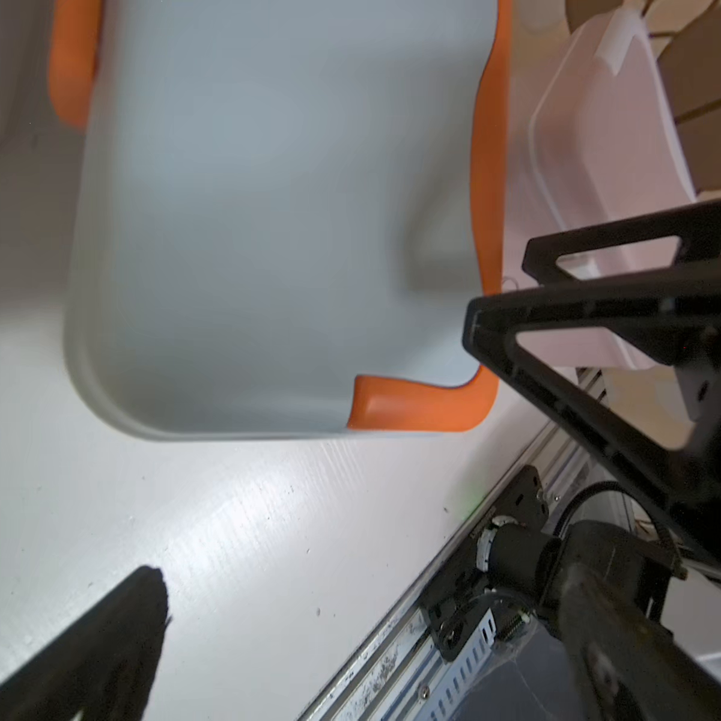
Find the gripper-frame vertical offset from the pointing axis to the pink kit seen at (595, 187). Up by 6.6 cm.
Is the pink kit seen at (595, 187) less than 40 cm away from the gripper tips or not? Yes.
